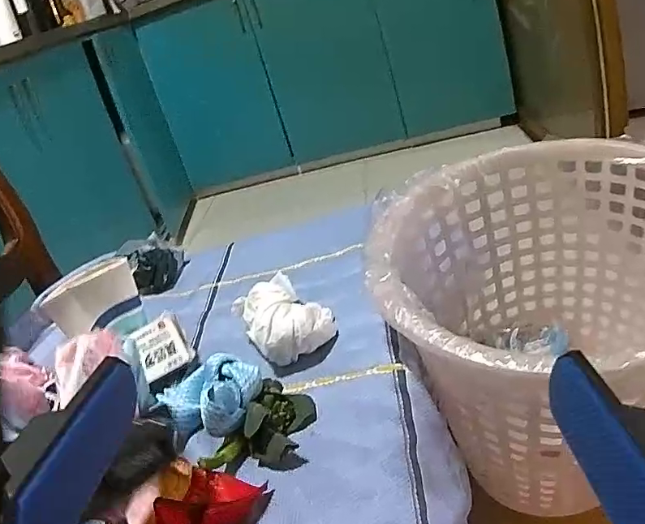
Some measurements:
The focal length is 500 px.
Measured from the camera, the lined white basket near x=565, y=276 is 454mm away.
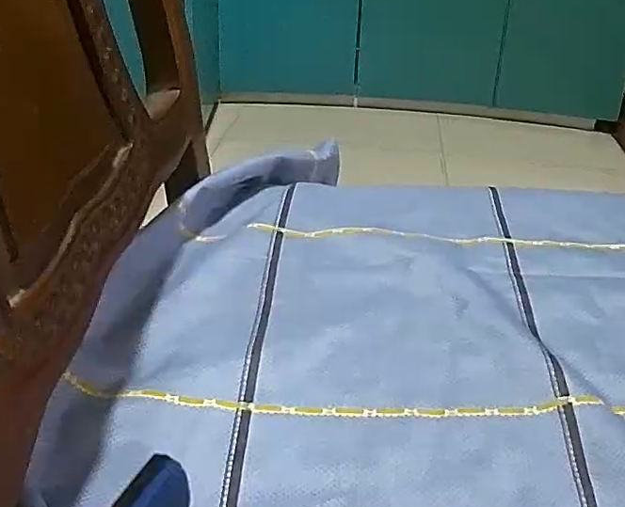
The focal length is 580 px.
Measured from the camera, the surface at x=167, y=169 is 369mm away.
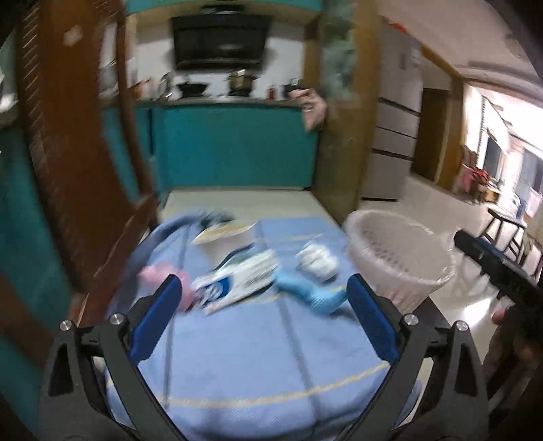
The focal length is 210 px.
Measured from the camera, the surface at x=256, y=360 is 215mm away.
